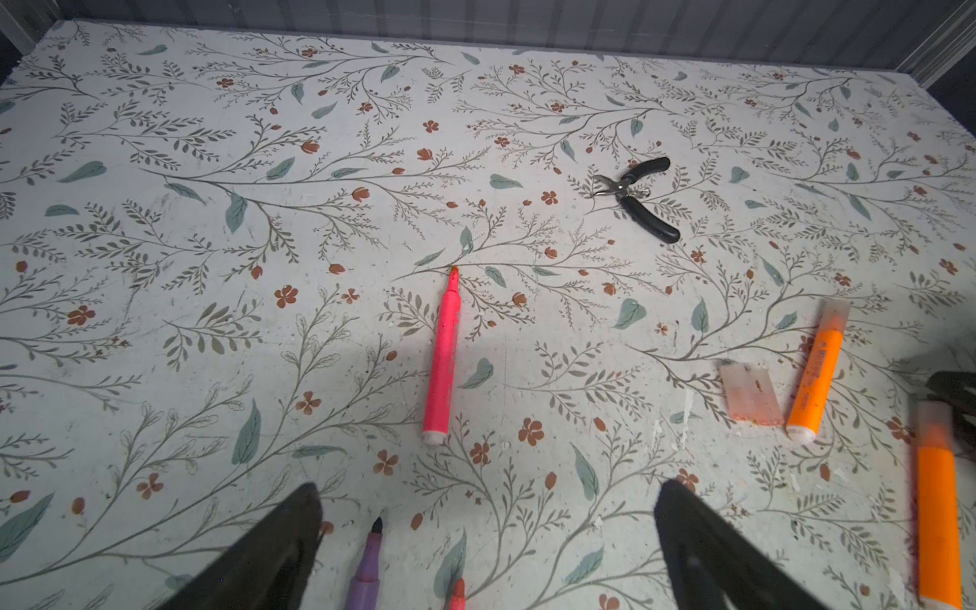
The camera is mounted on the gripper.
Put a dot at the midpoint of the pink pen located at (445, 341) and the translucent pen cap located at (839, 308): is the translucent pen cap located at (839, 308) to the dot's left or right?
right
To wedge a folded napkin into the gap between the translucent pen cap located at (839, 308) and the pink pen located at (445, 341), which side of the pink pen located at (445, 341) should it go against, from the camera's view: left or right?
right
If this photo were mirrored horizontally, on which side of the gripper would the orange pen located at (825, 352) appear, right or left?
left
